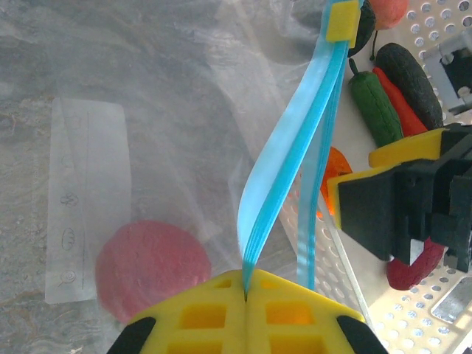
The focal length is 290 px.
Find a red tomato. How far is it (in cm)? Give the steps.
Position in the image: (151, 265)
Edge pixels: (97, 288), (195, 237)
Span in pixels = sqrt((195 - 97)^2 + (288 - 237)^2) = 110 px
True span ≈ 7.8 cm
Distance from the camera = focal length * true span / span in pixels = 290 * 7.8 / 110 = 20.6 cm
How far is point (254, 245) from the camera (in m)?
0.08
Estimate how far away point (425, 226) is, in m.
0.16
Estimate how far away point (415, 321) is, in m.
0.28
